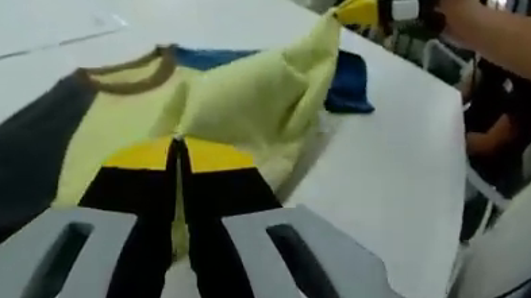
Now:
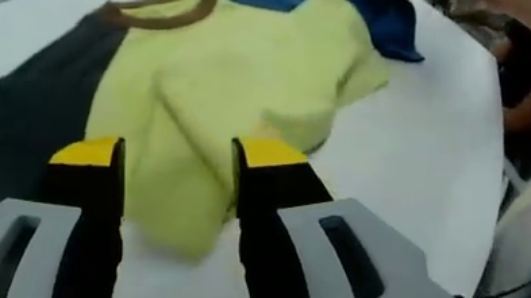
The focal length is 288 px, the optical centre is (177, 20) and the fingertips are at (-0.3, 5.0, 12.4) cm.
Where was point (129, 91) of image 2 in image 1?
[97, 146]
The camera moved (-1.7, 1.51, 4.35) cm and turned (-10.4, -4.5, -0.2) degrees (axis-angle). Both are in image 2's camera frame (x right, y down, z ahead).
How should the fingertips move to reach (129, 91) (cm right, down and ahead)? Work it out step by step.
Same point in image 1: (97, 146)
Lens distortion: too large to triangulate
Estimated depth ≈ 21.5 cm
Right of the camera ≈ -3.7 cm
Down from the camera ≈ 5.5 cm
Offset = (right, down, depth) - fingertips = (-3.7, 5.5, 21.5) - (-0.3, 5.0, 12.4) = (-3.4, 0.5, 9.1) cm
Between the fingers? no
